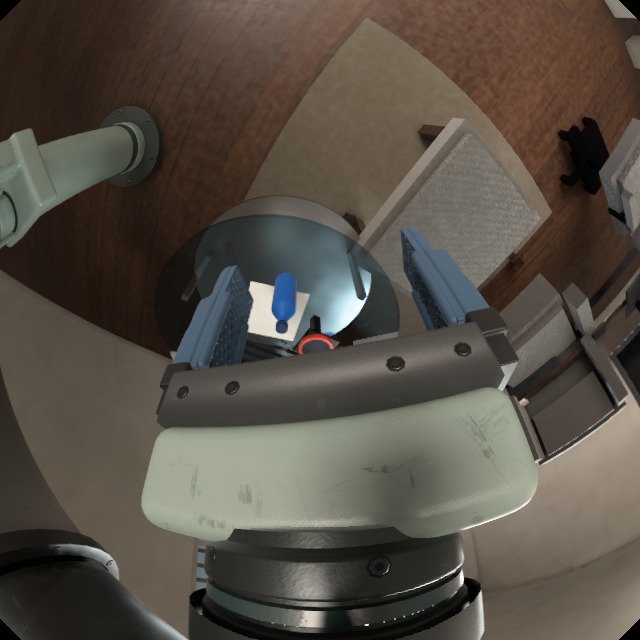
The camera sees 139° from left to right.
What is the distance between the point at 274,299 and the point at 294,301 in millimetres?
53

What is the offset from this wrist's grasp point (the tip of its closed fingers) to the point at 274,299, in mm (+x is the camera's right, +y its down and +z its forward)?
(-120, -22, 531)

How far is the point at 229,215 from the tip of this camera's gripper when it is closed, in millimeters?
1001

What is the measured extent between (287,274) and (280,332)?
212mm

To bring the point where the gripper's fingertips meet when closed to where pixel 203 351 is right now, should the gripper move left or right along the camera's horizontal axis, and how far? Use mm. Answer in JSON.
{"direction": "left", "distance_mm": 47}

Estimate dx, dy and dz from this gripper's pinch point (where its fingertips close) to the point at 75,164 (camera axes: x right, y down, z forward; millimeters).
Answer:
(-917, -551, 405)

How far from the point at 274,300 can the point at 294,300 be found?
53 millimetres

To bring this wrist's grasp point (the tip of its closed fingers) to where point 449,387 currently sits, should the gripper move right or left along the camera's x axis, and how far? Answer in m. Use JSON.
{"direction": "right", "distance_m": 0.028}

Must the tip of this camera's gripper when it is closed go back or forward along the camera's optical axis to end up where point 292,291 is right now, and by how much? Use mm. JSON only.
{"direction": "forward", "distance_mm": 562}

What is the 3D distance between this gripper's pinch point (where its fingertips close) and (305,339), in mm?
627

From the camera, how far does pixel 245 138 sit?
3.475ft

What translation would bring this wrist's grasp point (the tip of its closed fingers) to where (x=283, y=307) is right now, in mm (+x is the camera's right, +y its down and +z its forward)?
(-92, 0, 506)

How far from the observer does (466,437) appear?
0.043m

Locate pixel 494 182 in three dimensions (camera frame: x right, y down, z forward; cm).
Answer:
(68.8, -54.2, 78.3)

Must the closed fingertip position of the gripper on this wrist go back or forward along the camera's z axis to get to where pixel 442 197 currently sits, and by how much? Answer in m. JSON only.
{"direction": "forward", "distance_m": 0.696}

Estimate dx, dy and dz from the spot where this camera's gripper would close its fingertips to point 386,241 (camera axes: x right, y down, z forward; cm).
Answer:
(25.9, -27.5, 82.6)

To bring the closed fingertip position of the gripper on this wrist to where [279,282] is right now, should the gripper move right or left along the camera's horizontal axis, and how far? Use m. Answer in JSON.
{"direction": "left", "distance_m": 0.116}

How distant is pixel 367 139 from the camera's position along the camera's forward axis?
1.078m

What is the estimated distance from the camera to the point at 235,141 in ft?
3.491

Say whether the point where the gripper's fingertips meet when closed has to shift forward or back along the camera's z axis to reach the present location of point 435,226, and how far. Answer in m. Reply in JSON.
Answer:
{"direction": "forward", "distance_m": 0.778}
